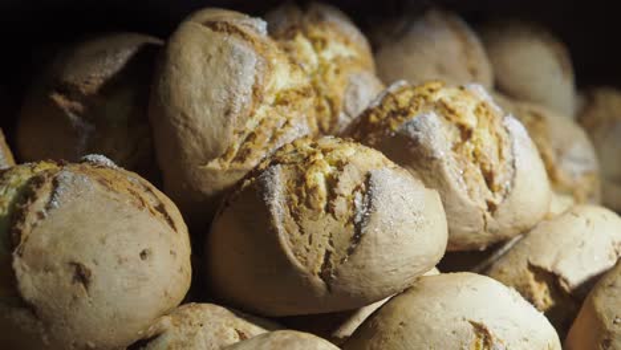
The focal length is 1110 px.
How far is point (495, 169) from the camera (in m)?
0.55
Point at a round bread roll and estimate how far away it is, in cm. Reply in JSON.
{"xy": [323, 232], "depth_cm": 48.2}
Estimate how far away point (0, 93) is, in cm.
59.1
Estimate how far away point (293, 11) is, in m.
0.64
